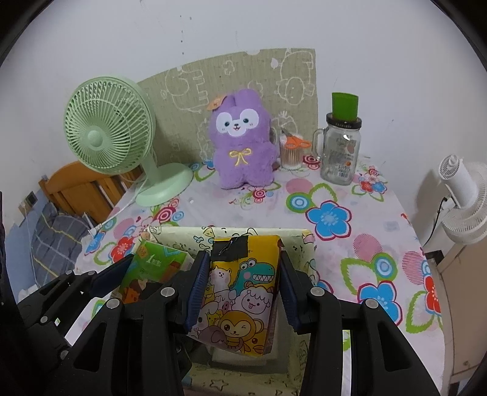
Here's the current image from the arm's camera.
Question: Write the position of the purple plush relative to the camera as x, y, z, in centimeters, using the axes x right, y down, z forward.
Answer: (0.4, -10.1, 36.0)

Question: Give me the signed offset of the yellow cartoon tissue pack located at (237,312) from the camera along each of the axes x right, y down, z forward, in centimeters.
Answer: (-0.3, 5.8, 9.3)

